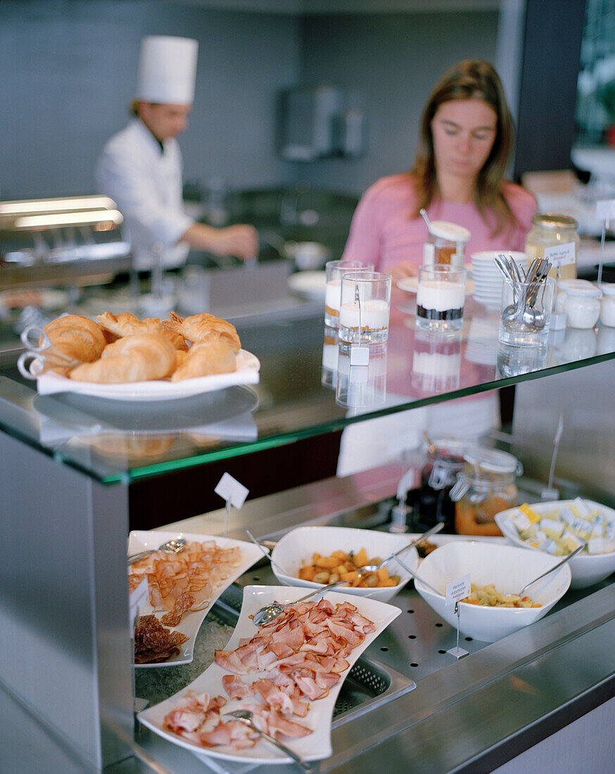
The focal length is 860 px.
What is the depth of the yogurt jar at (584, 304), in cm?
127.2
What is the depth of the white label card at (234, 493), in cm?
123.3
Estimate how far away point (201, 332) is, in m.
1.010
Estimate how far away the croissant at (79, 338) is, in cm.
94.0
